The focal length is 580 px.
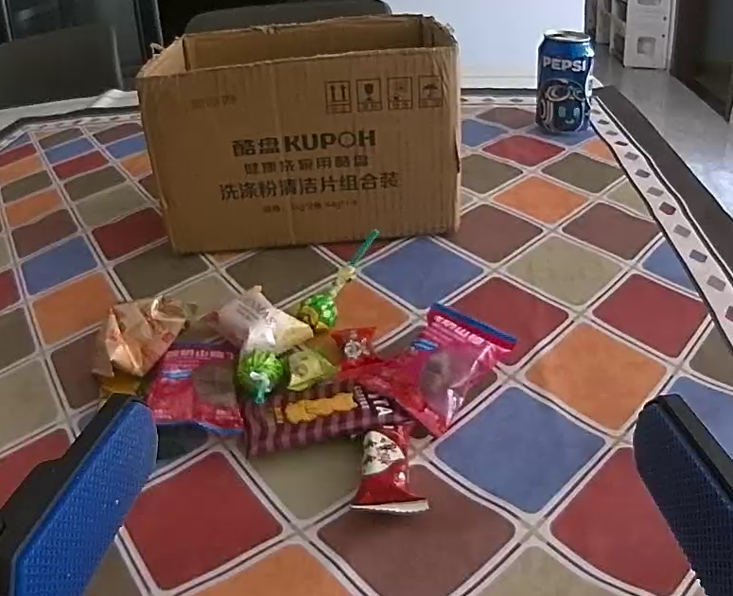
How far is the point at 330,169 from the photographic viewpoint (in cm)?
41.3

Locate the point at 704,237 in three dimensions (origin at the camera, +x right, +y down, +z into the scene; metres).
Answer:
(0.278, -0.043, 0.422)

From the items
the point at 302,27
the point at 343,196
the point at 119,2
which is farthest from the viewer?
the point at 119,2

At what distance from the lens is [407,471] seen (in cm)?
26.7

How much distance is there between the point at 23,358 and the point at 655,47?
151.67 inches

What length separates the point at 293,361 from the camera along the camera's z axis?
1.087 ft

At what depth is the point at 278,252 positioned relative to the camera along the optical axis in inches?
17.93

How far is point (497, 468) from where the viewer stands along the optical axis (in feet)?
0.913

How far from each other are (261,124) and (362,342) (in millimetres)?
169

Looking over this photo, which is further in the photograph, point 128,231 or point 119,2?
point 119,2

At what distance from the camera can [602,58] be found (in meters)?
3.437

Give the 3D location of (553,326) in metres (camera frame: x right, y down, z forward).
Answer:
(0.119, 0.020, 0.361)

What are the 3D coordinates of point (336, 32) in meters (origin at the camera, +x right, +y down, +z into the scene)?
(-0.029, -0.235, 0.482)

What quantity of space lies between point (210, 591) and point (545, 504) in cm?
15.6

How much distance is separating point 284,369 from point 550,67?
440 millimetres

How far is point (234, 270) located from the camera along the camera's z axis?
1.438 ft

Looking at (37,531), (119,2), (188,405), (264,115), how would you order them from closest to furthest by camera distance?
(37,531) < (188,405) < (264,115) < (119,2)

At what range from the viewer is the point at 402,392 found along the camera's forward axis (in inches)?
12.18

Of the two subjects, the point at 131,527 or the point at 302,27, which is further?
the point at 302,27

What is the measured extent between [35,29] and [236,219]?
190.9 cm

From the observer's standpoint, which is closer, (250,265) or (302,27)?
(250,265)

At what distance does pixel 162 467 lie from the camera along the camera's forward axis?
292mm

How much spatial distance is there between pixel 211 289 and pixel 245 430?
0.149 meters
